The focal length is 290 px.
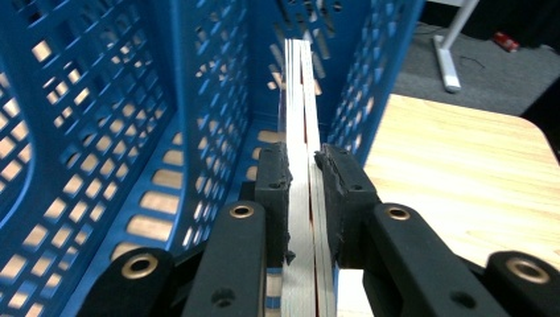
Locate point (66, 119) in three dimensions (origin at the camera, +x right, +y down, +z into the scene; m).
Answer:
(-0.125, -0.023, 0.167)

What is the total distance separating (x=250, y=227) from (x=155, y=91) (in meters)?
0.233

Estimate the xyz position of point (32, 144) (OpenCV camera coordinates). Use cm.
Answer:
(-12.8, -0.8, 14.7)

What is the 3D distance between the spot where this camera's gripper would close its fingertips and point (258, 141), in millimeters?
183

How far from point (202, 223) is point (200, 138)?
0.069 metres

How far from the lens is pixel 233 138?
0.765ft

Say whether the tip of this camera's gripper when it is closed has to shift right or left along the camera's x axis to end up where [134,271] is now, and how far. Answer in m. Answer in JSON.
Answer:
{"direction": "left", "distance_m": 0.039}

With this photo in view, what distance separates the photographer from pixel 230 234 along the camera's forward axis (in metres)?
0.064

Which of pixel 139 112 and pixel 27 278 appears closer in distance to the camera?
pixel 27 278

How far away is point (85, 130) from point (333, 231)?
17.9cm

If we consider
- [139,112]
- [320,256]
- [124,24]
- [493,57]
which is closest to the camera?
[320,256]

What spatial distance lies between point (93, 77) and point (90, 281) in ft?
0.473

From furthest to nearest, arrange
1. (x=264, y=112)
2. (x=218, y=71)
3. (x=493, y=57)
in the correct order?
(x=493, y=57)
(x=264, y=112)
(x=218, y=71)

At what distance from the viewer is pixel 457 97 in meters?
1.350

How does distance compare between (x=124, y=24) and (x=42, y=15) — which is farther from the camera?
(x=124, y=24)

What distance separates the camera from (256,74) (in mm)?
256

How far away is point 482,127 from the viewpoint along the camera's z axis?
33.5 cm

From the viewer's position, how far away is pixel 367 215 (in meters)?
0.077

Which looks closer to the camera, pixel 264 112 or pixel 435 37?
pixel 264 112

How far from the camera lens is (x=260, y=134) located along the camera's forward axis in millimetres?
300

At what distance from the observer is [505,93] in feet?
4.585

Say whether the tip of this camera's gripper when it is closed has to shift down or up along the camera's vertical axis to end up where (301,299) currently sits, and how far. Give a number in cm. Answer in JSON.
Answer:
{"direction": "down", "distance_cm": 3.0}

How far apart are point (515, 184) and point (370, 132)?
0.869ft

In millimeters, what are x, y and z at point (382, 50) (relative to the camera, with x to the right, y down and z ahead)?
(47, -49, 130)

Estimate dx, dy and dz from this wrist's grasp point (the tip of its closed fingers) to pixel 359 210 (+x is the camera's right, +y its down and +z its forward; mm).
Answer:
(13, 6, -33)

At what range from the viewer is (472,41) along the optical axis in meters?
1.665

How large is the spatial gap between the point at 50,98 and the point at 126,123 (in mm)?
64
